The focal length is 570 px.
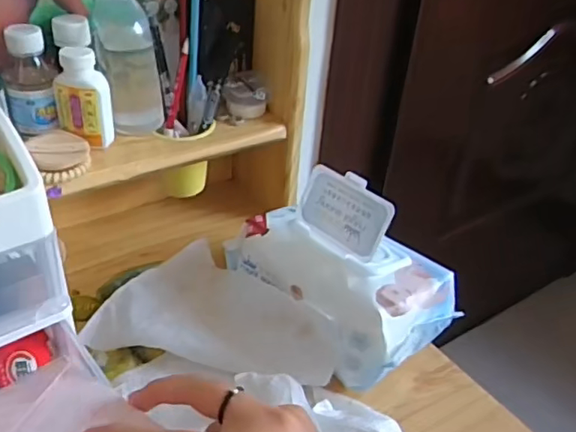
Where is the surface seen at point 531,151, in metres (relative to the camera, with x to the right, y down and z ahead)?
(0.557, -0.147, 1.302)

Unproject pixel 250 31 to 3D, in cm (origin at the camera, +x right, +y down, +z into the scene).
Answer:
(-3.8, -18.8, 58.1)

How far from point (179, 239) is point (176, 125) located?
4.85 inches

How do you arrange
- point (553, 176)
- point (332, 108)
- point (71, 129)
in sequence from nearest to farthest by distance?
point (71, 129) < point (332, 108) < point (553, 176)

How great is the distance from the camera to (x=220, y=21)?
561mm

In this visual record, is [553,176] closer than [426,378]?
No

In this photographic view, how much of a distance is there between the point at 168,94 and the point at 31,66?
0.126 metres

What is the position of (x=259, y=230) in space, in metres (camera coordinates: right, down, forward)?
(-0.024, 0.013, 0.490)

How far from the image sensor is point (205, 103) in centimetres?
57.1

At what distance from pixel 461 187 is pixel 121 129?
2.351ft

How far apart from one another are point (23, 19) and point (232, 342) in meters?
0.330

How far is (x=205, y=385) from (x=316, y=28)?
546 millimetres

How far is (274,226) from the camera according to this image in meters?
0.491

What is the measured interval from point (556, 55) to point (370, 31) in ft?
1.868

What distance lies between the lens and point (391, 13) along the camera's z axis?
746 millimetres

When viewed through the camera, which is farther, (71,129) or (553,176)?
(553,176)

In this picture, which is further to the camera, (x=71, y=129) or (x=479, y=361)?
(x=479, y=361)

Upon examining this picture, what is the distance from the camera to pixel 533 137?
50.39 inches

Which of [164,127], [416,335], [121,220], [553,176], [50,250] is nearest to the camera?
[50,250]

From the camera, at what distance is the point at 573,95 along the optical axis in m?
1.210

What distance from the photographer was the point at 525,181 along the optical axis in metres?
1.383

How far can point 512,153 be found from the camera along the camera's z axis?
131.0 centimetres

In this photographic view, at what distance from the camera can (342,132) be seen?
818 mm
